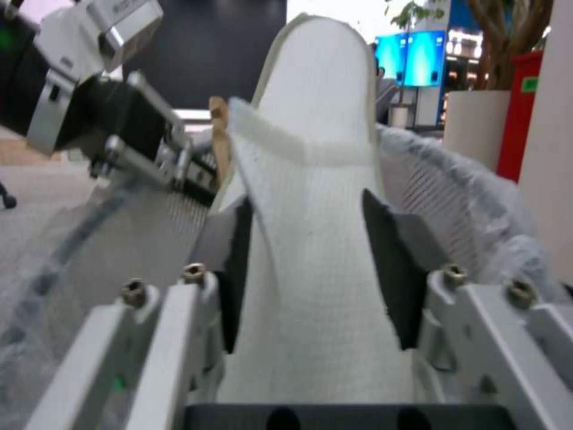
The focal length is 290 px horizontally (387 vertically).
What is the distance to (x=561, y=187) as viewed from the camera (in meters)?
0.81

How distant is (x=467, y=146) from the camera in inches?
50.00

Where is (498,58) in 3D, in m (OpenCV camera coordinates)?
(0.907, -0.504, 1.220)

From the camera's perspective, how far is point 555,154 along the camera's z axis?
82.2 centimetres

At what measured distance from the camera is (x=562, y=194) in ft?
2.67

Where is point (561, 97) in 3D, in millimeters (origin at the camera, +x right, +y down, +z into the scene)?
(776, -250, 803)

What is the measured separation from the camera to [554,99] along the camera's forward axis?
0.82 metres

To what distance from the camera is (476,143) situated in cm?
125.5

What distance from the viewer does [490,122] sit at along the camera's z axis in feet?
3.94

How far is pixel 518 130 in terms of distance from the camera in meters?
1.02

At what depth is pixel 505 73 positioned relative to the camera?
1.21 m

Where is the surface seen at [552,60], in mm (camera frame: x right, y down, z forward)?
(763, -332, 818)
